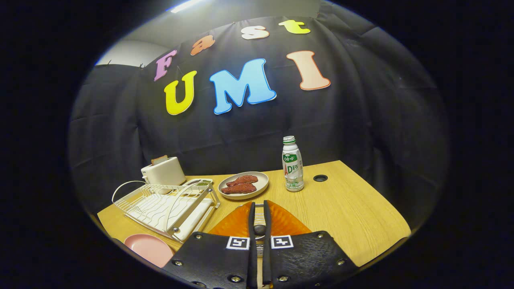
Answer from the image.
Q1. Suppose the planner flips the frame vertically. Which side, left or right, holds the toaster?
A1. Left

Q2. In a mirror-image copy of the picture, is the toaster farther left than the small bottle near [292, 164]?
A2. No

